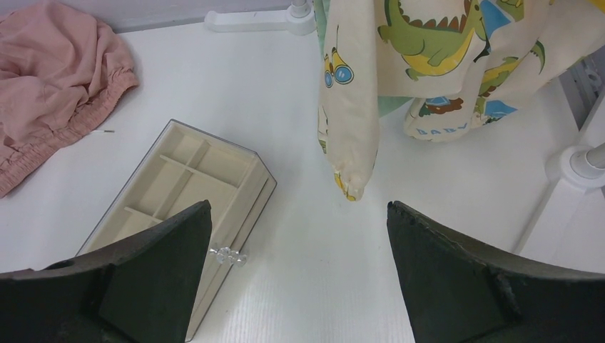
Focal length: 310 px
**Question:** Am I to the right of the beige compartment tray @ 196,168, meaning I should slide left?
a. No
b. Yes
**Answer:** b. Yes

